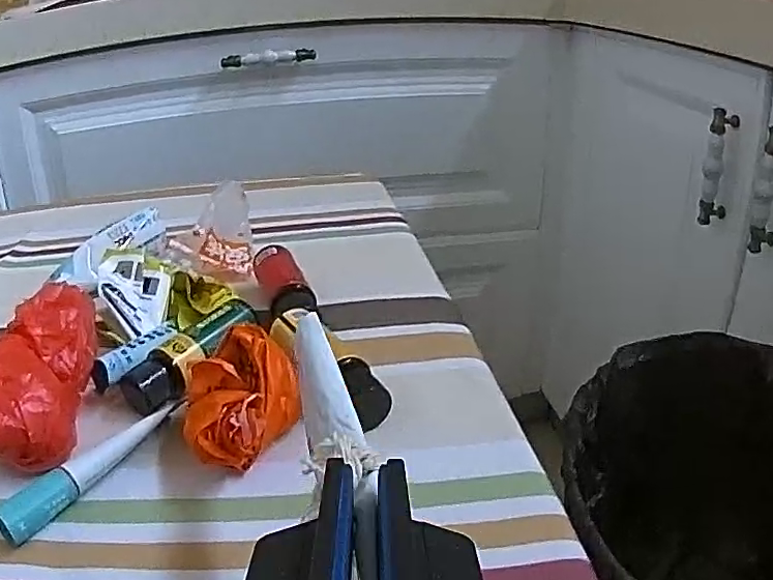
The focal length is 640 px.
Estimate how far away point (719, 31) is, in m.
0.479
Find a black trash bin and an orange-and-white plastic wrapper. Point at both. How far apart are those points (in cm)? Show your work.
Black trash bin: pixel (757, 506), depth ≈ 40.5 cm
Orange-and-white plastic wrapper: pixel (240, 395), depth ≈ 22.1 cm
Gap in the image plane ≈ 36.1 cm
Depth gap = 40.5 - 22.1 = 18.4 cm
Distance = sqrt(gap in the image plane^2 + depth gap^2) = sqrt(36.1^2 + 18.4^2) = 40.5 cm
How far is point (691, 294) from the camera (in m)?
0.634
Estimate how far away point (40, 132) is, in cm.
74.6
